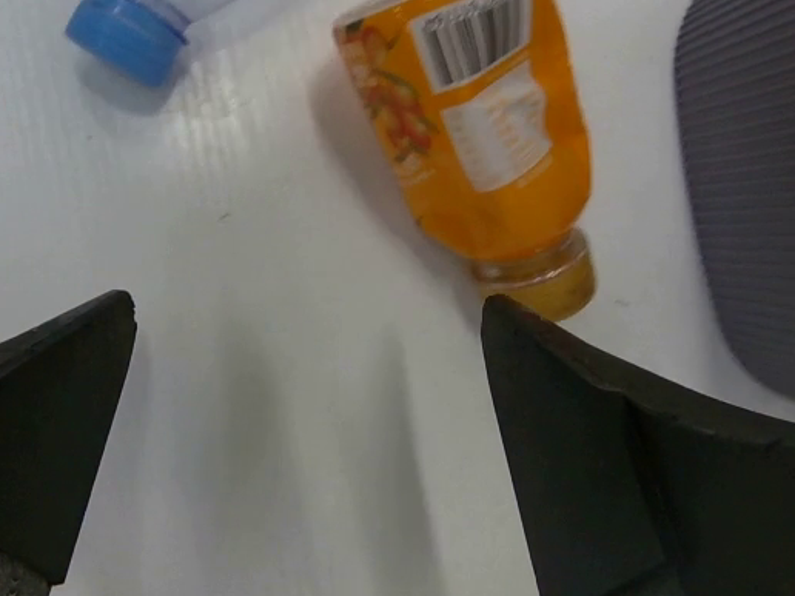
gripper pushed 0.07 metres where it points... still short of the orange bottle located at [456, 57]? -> no
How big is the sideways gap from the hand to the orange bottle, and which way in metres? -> right: 0.038 metres
